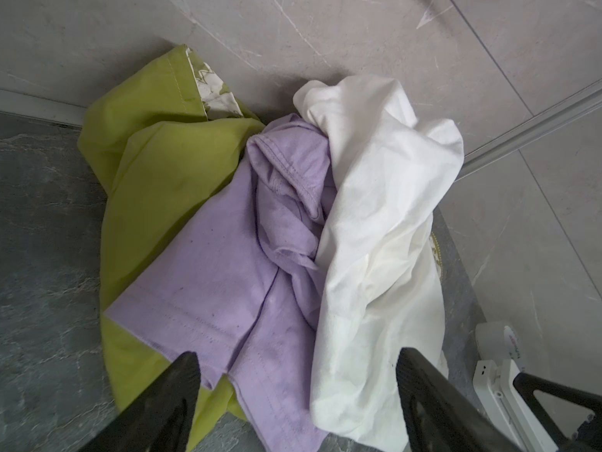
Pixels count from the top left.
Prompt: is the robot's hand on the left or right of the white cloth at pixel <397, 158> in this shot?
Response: left

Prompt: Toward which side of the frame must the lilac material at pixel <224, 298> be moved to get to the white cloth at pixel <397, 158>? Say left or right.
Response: right

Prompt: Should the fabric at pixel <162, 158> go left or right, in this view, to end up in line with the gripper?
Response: right

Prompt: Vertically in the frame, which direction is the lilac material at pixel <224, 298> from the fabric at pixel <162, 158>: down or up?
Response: down

